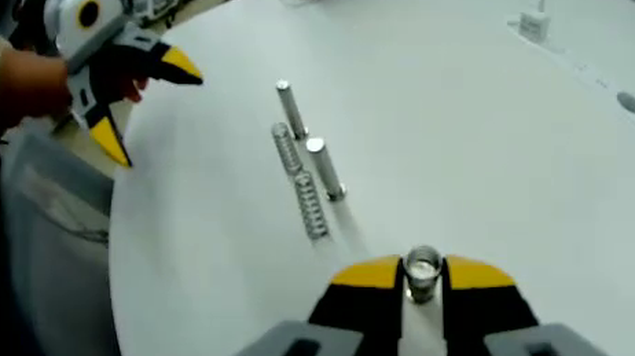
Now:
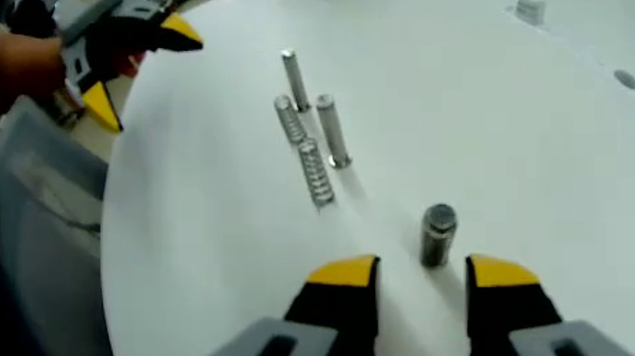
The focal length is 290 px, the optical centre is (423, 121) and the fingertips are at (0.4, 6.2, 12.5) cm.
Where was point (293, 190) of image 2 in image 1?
[289, 221]
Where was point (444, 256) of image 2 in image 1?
[430, 293]
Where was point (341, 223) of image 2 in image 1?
[335, 256]
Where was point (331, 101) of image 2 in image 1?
[323, 144]
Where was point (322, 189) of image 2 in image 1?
[317, 223]
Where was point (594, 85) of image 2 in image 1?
[596, 109]
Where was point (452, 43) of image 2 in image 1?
[453, 65]
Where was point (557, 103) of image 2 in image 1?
[556, 132]
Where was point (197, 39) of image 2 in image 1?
[196, 74]
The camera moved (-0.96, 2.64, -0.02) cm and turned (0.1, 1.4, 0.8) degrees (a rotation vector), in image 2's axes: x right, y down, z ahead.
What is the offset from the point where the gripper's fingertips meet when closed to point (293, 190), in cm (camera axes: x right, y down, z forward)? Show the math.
Match in image 1: (289, 221)
Lens distortion: too large to triangulate
Estimated depth ≈ 18.3 cm
Right of the camera ≈ -9.1 cm
Down from the camera ≈ 4.8 cm
Offset = (right, down, depth) − fingertips = (-9.1, 4.8, 18.3) − (0.4, 6.2, 12.5) = (-9.5, -1.4, 5.8) cm
Between the fingers? no
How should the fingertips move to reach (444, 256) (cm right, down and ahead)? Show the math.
Match in image 1: (430, 293)
Lens distortion: too large to triangulate
Estimated depth ≈ 14.0 cm
Right of the camera ≈ 1.1 cm
Down from the camera ≈ 7.0 cm
Offset = (right, down, depth) − fingertips = (1.1, 7.0, 14.0) − (0.4, 6.2, 12.5) = (0.7, 0.8, 1.5) cm
Between the fingers? maybe
